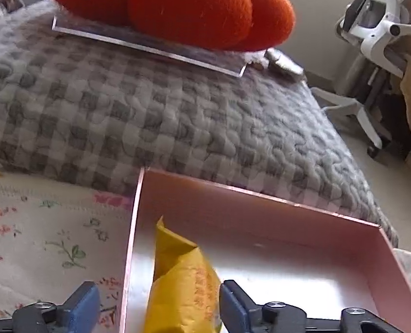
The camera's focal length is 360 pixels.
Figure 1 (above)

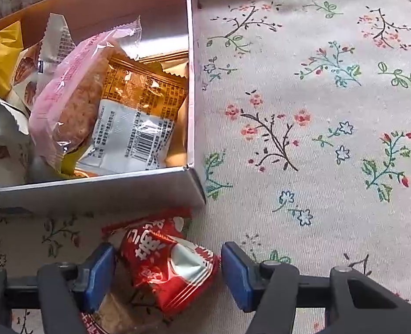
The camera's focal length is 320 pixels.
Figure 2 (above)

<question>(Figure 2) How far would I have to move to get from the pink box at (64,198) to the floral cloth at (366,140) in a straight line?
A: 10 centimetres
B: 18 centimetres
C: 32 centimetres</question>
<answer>B</answer>
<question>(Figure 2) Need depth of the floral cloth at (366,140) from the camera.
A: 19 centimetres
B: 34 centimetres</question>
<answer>A</answer>
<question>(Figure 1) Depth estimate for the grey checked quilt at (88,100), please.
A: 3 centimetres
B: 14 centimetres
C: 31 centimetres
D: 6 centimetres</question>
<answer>C</answer>
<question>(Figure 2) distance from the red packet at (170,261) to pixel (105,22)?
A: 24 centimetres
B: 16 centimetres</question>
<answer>A</answer>
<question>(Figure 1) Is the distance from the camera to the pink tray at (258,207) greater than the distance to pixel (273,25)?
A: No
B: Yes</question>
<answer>A</answer>
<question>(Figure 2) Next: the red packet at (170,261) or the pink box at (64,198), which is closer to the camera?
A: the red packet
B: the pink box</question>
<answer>A</answer>
